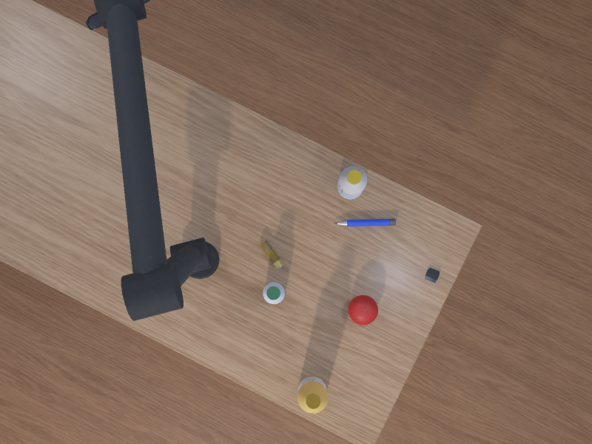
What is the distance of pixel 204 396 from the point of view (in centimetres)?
266.7

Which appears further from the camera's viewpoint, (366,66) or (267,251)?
(366,66)

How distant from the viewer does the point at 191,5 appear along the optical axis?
2.783m

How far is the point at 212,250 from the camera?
1.824m

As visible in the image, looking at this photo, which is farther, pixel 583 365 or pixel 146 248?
pixel 583 365

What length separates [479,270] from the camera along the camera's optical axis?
8.849ft

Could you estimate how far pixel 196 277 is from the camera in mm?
1820

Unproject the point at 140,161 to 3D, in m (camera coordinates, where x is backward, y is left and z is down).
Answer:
(-1.208, 0.233, -0.091)

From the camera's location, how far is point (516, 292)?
2.690m

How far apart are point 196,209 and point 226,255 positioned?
0.426 ft

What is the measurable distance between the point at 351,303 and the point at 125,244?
539 millimetres

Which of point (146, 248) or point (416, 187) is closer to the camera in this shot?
point (146, 248)

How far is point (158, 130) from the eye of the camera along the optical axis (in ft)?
6.182

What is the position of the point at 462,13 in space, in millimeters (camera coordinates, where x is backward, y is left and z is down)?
(-2774, -573, -719)

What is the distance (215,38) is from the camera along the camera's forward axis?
2.772m

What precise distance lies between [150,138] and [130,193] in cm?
10.3

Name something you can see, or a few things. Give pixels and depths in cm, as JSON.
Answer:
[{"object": "battery", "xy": [271, 254], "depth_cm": 183.6}]

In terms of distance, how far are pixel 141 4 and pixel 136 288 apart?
1.676ft
